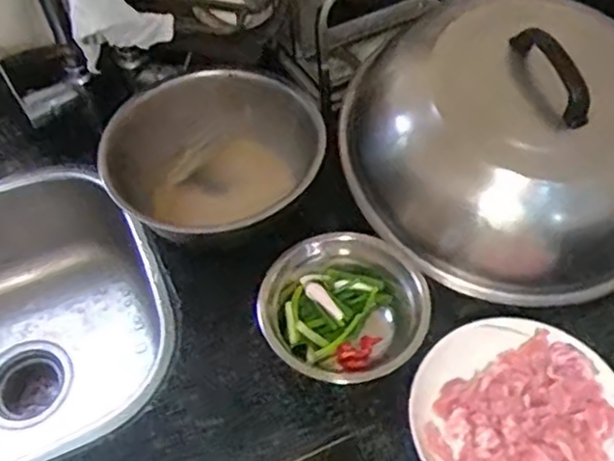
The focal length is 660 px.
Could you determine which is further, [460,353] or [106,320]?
[106,320]

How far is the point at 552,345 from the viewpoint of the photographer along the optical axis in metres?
0.611

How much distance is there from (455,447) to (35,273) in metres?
0.591

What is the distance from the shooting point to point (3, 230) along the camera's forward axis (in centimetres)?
85.9

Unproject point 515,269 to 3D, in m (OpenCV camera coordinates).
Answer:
(0.204, 0.038, 0.650)

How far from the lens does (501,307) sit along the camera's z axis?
0.646m

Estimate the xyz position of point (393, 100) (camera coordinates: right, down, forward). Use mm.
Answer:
(92, -137, 702)

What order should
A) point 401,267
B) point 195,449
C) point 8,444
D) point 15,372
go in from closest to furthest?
point 195,449 → point 401,267 → point 8,444 → point 15,372

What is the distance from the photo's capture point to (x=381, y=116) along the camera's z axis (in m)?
0.714

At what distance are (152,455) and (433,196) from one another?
362 millimetres

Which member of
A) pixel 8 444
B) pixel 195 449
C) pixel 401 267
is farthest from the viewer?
pixel 8 444

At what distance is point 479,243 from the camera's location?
0.647 meters

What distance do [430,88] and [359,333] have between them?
0.260 meters

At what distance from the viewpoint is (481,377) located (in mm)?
604

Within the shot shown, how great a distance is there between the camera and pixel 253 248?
72.6 cm

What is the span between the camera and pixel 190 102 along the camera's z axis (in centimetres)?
76.6

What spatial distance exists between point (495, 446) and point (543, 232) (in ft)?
0.679

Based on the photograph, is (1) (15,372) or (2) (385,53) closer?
(2) (385,53)

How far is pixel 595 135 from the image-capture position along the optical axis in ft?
1.998

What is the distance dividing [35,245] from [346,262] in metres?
0.462

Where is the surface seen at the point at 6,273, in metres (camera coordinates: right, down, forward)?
(-0.396, 0.057, 0.875)

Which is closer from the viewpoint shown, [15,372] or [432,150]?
[432,150]

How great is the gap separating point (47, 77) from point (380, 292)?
1.553 feet
